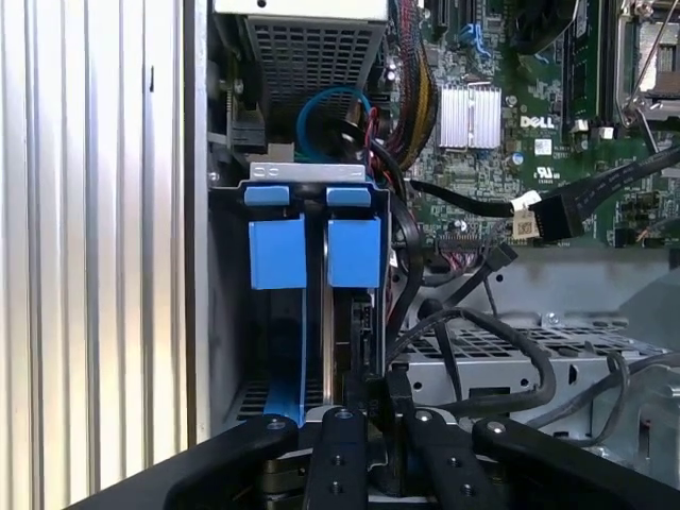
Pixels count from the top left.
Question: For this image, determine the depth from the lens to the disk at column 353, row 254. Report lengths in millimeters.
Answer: 163mm

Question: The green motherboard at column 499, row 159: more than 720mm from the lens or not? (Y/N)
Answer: N

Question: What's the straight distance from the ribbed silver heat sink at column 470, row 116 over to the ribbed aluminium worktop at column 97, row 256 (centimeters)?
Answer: 28.6cm

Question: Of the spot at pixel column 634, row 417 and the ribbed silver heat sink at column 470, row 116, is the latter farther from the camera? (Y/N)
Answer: Y

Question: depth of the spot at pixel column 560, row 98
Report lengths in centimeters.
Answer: 30.6cm

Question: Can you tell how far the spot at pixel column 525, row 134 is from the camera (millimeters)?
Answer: 306mm

